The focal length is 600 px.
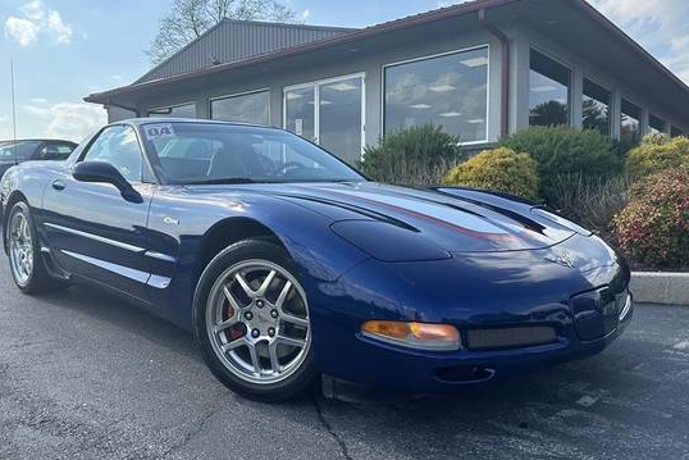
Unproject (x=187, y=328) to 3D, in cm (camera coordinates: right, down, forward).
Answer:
(-77, 48, 291)

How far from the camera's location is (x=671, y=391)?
2.80m

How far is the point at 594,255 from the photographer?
107 inches

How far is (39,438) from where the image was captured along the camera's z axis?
2.26 metres

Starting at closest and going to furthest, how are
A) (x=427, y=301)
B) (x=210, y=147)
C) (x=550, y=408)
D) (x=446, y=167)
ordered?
(x=427, y=301) < (x=550, y=408) < (x=210, y=147) < (x=446, y=167)

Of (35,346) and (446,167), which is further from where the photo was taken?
(446,167)

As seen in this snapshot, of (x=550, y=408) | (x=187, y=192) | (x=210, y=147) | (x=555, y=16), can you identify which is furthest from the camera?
(x=555, y=16)

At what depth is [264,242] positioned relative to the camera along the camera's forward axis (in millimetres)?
2570

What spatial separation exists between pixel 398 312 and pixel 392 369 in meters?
0.21

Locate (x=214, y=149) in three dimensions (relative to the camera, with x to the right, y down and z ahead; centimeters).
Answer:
(-80, -50, 366)

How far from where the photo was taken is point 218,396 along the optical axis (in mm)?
2680

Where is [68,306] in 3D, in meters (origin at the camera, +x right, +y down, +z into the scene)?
(-1.98, 0.55, 4.25)

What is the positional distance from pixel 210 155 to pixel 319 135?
8.77m

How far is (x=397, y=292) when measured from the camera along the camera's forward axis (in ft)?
7.08

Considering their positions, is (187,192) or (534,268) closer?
(534,268)

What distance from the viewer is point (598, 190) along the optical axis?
6.55 m

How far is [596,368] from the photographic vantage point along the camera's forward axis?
3071mm

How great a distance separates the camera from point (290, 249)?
2435 mm

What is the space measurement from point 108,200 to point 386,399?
7.00 ft

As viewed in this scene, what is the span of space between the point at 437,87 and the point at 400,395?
8.78 metres

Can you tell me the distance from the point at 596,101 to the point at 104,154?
12.5m

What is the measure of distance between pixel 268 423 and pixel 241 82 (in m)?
12.2

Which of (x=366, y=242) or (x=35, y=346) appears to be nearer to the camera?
(x=366, y=242)
